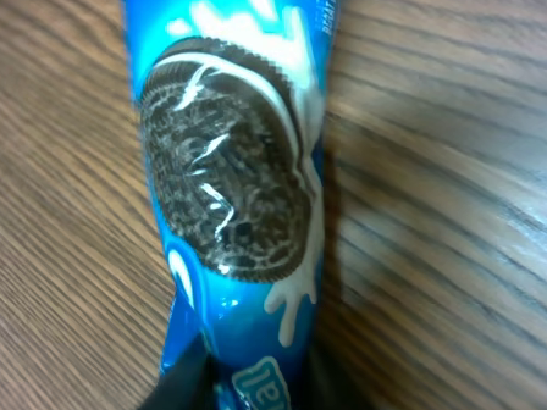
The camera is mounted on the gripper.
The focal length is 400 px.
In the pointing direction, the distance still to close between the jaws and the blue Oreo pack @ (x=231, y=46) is 0.8 cm.
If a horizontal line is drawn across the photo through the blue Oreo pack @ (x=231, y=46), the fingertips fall below it.
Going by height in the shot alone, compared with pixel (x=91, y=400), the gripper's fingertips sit higher.
